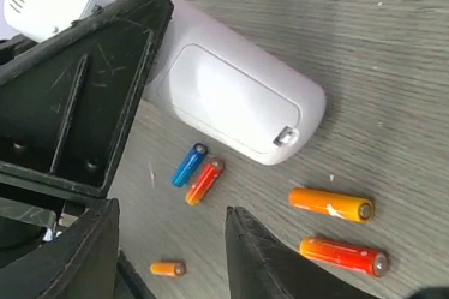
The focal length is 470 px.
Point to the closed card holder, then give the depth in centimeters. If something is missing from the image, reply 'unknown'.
unknown

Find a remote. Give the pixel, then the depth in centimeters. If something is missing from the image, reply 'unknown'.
(240, 100), 19 cm

